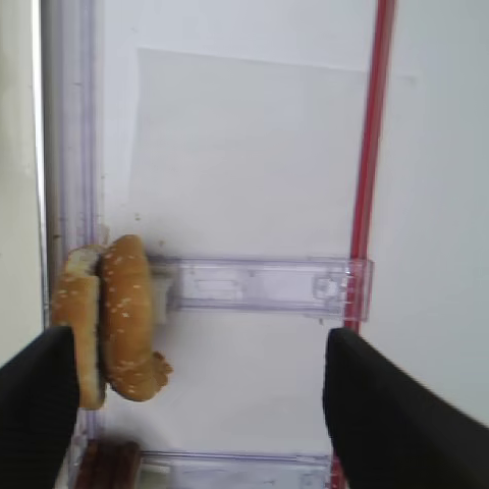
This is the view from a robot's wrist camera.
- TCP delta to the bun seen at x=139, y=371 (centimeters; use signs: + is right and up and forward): [-2.9, -7.6, 9.7]
